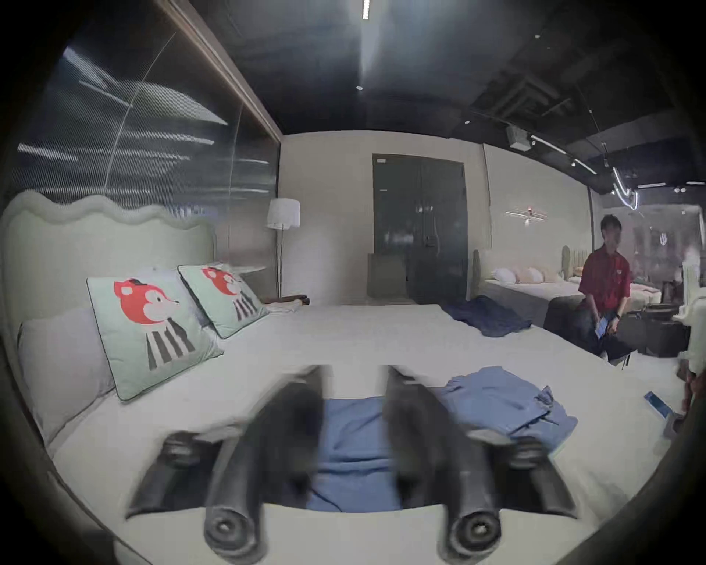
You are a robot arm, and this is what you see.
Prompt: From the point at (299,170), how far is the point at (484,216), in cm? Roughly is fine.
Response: 289 centimeters

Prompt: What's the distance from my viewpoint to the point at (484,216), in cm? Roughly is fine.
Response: 275 centimeters

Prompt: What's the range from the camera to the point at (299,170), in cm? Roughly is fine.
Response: 269 centimeters

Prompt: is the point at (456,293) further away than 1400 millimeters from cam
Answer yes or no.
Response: Yes

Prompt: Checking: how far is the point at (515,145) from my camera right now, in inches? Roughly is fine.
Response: 96 inches

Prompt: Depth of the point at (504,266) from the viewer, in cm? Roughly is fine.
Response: 258 centimeters

